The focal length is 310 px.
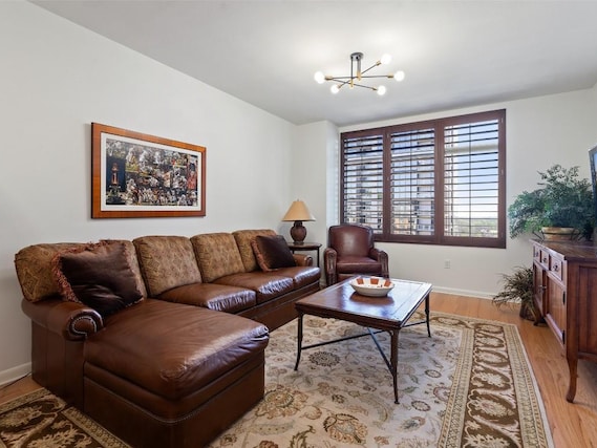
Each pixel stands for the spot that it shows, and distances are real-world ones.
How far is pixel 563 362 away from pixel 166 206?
356cm

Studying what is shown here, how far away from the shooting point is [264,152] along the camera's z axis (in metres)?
4.44

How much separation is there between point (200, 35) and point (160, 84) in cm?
74

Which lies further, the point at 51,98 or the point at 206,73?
the point at 206,73

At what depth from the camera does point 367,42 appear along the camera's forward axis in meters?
2.60

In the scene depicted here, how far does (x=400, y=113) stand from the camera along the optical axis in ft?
14.7

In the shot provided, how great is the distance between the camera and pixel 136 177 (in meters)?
2.79

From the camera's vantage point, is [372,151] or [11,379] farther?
[372,151]

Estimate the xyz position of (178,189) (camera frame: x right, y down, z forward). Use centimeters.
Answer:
(-123, -36, 319)

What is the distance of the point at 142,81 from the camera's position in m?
2.83

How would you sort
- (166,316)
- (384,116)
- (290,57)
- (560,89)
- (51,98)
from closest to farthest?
(166,316)
(51,98)
(290,57)
(560,89)
(384,116)

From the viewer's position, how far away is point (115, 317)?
1.87 m

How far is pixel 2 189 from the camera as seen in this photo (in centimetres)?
201

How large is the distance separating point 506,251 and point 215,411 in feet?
12.9

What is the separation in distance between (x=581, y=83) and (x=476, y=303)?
2.68 metres

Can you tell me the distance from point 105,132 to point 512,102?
179 inches

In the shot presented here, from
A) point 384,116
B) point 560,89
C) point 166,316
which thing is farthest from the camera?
point 384,116

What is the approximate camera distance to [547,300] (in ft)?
8.45

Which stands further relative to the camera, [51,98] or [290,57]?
[290,57]

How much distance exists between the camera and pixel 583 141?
3628 mm

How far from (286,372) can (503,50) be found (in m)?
3.20

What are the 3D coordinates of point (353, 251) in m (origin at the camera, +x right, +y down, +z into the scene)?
(0.78, 0.39, 4.52)

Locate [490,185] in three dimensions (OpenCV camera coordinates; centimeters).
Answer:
(247, -50, 407)
